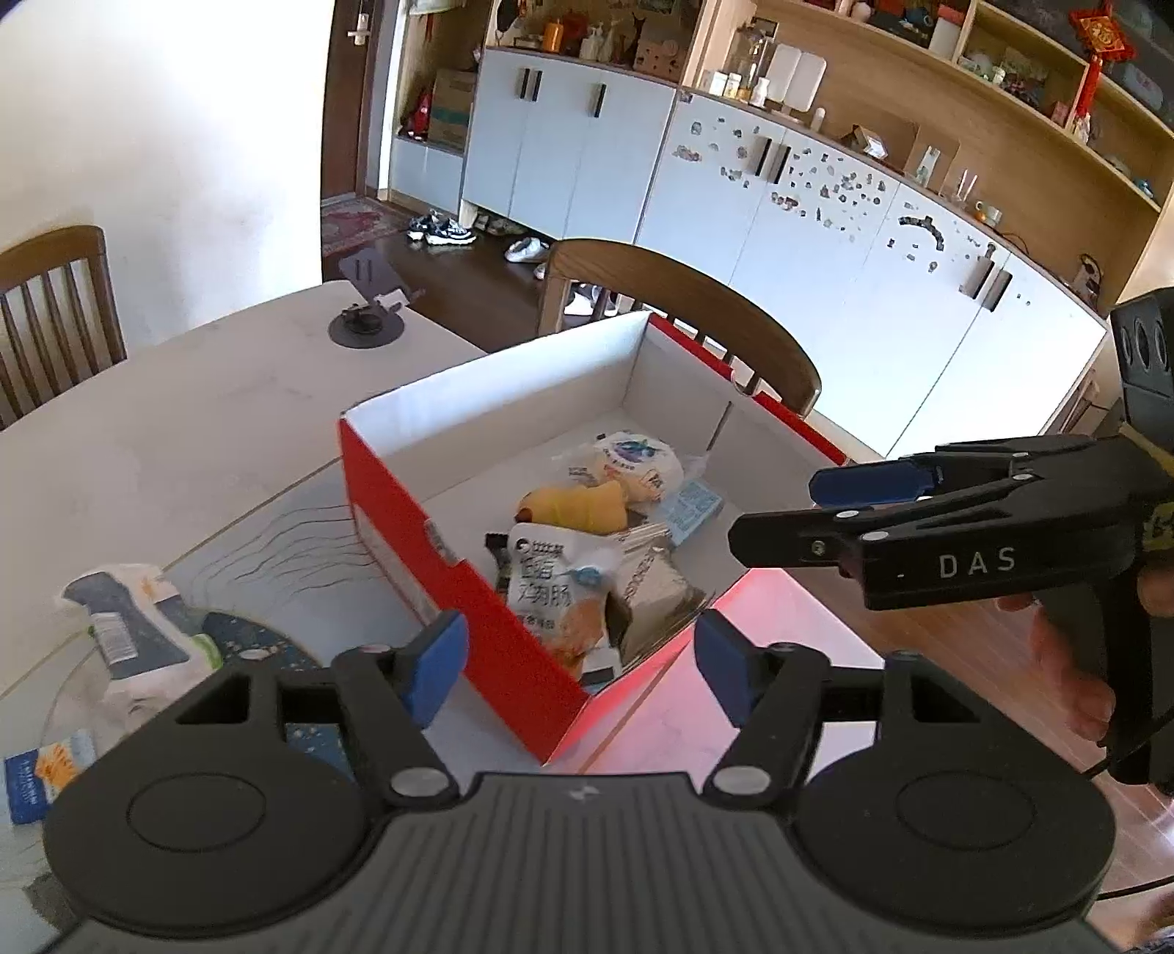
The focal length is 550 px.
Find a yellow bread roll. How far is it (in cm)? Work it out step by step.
Pixel: (577, 505)
Opposite edges: (515, 519), (630, 502)
Apparent span = √((630 - 515)² + (519 - 502)²) = 116 px
Real span ≈ 8.1 cm
Depth = focal length × real span / apparent span = 550 × 8.1 / 116 = 38.4 cm
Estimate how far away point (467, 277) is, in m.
2.23
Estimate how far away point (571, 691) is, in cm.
21.8
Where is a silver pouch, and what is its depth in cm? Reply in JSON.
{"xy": [650, 588], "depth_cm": 33.3}
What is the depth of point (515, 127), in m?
2.00
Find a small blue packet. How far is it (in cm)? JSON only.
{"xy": [694, 502], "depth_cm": 41.4}
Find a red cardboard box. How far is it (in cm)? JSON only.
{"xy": [397, 505], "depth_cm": 27.7}
